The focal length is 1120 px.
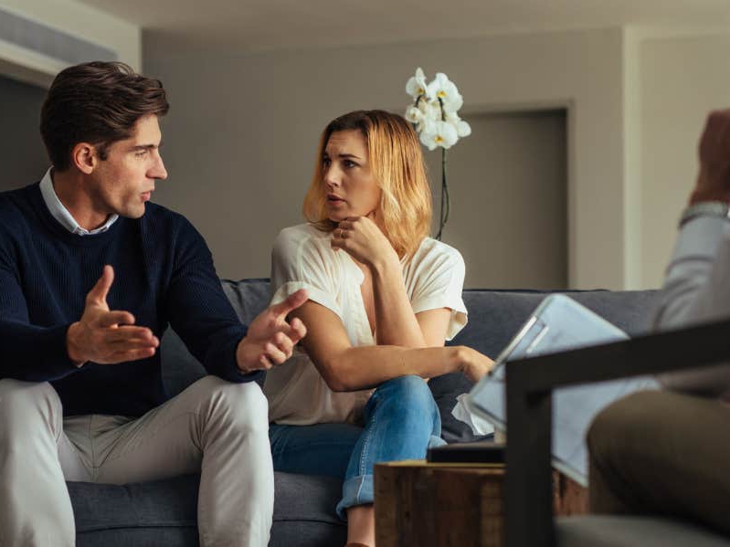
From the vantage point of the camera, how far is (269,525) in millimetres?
2024

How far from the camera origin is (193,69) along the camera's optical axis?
795cm

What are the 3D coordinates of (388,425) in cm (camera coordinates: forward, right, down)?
(220, 5, 30)

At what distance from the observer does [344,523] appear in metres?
2.20

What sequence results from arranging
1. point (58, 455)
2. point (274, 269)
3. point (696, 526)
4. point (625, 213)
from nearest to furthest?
point (696, 526), point (58, 455), point (274, 269), point (625, 213)

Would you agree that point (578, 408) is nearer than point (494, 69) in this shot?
Yes

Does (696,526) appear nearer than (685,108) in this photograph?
Yes

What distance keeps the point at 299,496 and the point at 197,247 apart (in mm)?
599

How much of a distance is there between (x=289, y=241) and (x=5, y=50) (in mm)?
4150

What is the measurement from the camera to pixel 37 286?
7.19 feet

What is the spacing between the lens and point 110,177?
7.50 ft

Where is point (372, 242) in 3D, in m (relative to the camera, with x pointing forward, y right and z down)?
(2.53, 0.02, -0.07)

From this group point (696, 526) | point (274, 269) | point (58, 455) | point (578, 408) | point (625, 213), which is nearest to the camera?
point (696, 526)

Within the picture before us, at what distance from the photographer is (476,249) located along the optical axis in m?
7.52

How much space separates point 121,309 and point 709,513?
1.54m

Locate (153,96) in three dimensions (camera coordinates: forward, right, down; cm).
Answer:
(235, -44, -37)

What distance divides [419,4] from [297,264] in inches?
175

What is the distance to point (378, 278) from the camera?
250 centimetres

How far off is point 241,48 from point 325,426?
5723mm

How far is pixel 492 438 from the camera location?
2581mm

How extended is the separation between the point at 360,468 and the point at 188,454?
327 millimetres

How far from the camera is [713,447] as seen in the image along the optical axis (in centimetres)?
101

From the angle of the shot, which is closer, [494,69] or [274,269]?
[274,269]
